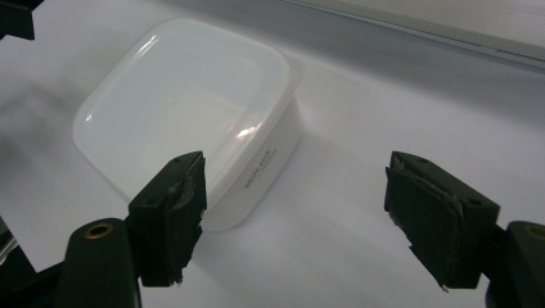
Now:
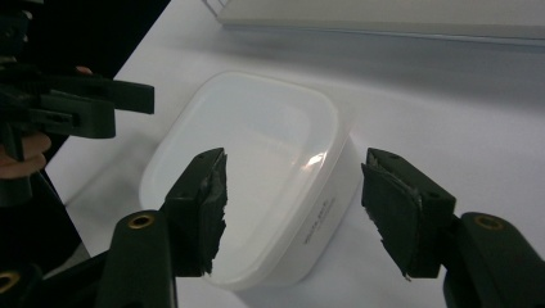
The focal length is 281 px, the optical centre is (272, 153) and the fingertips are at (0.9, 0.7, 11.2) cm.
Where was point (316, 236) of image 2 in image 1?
[258, 181]
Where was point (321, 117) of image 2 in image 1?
[270, 75]
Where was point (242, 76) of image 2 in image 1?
[194, 27]
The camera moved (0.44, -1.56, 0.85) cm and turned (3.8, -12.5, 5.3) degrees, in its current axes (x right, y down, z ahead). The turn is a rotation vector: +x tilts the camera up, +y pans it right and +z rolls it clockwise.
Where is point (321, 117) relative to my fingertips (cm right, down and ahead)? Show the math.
In image 1: (270, 75)
Lens distortion: small
Corrected for the turn = (270, 75) rotated by (-3.8, 12.5, -5.3) degrees = (325, 91)
Shift in y = 91 - 117 = -26 px
Pixels from centre = 91 - 153 = -62 px
Depth = (focal length * move down - pixels from centre * move ahead) / shift = (281 * (-1.56) - (-62) * 0.85) / (-26) = (-438.36 - (-52.7)) / (-26) = -385.66 / (-26) = 14.8 cm
Right of the camera = (x - centre x) * depth / focal length = (321 - 272) * 14.8 / 281 = 2.6 cm
Down from the camera = (y - centre y) * depth / focal length = (117 - 153) * 14.8 / 281 = -1.9 cm
From the fingertips = (right, down, depth) - fingertips = (2.6, -1.9, 14.8) - (0.9, 0.7, 11.2) = (1.7, -2.6, 3.6) cm
Between the fingers? no
